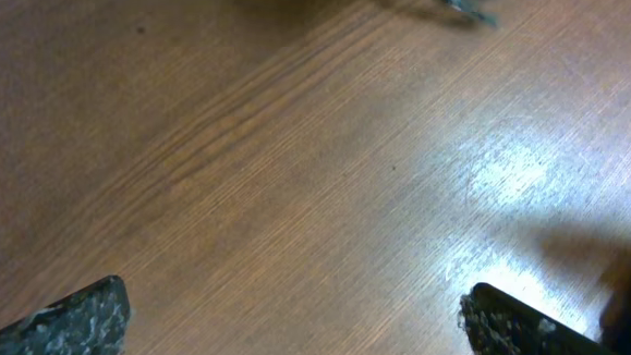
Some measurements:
> Out of the point at [555, 43] and the point at [427, 272], which is closer in?
the point at [427, 272]
> How far is the point at [493, 330] from where the picture was taken?
8.6 cm
> Estimate the distance that separates the point at [61, 235] and the point at [60, 252].
1.0 cm
> How far is the point at [60, 252] from where the picture was taken?
22.1 cm
> Camera-to-point at [602, 323] range?
30.5 cm
> Judging from the image, how far is the point at [555, 43] from the point at [602, 323]?
25.0 cm
